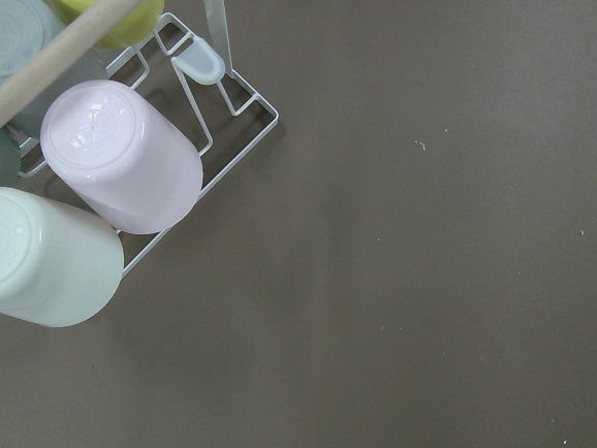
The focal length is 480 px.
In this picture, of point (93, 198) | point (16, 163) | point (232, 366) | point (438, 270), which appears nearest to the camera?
point (93, 198)

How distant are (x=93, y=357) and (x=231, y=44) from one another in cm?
28.3

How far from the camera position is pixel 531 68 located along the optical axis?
440mm

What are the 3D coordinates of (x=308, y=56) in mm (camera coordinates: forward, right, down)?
(421, 9, -148)

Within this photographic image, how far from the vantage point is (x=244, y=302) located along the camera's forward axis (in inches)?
15.36

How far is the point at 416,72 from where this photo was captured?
1.407ft

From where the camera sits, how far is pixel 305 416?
1.261ft

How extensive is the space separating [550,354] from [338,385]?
7.18 inches

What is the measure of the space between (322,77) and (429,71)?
0.097m

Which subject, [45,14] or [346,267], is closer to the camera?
[45,14]

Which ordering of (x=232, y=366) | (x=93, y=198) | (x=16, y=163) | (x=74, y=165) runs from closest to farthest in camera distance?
(x=74, y=165)
(x=93, y=198)
(x=16, y=163)
(x=232, y=366)

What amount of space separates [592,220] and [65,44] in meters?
0.430

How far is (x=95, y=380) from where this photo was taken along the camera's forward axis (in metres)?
0.372

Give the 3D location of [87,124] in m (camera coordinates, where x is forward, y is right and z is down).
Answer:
(0.236, -0.105, -0.050)

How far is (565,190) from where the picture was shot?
0.429m

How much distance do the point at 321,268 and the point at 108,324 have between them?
0.175 metres

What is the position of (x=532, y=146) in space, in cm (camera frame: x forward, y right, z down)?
(43.1, 20.9, -7.0)

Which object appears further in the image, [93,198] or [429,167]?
[429,167]

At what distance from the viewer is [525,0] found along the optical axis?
1.471 feet

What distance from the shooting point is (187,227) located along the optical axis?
0.393 m

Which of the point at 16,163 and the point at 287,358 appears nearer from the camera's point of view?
the point at 16,163

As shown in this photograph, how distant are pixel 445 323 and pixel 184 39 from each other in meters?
0.327

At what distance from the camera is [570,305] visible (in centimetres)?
41.7
